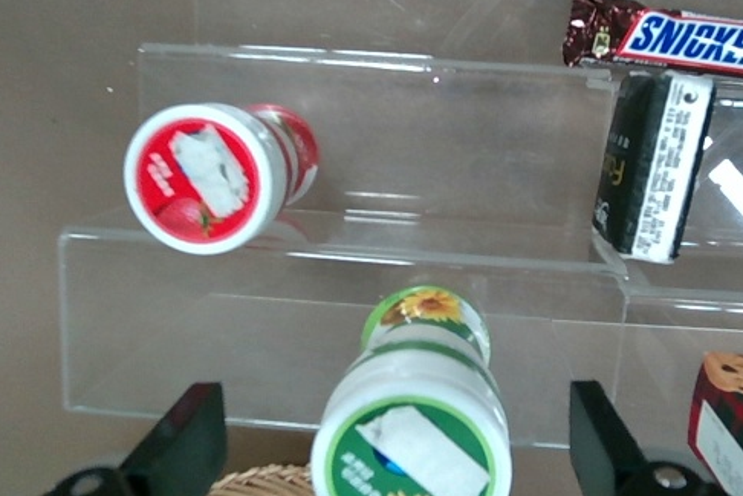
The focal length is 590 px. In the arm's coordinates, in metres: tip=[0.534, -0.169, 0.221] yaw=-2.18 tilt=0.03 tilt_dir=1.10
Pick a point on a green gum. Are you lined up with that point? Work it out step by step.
Green gum: pixel (412, 446)
Going straight down, the gripper lands at: (401, 379)
Offset right in the image ≈ 0.003 m
Offset up in the image ≈ -0.015 m
Image right, in the arm's axes = (cos(yaw), sin(yaw)) = (cos(-2.18), sin(-2.18)) = (-0.572, -0.820)
Image up, in the arm's axes = (-sin(yaw), cos(yaw)) = (0.820, -0.572)
Move = offset right × image right + offset up × image up = 0.003 × (-0.572, -0.820) + (-0.015) × (0.820, -0.572) = (-0.014, 0.006) m
Target = tip + move = (0.534, -0.169) + (-0.014, 0.006) = (0.520, -0.163) m
Length of the move = √((-0.014)² + 0.006²) = 0.015 m
Lined up (within 0.02 m)? 0.015 < 0.02, so yes
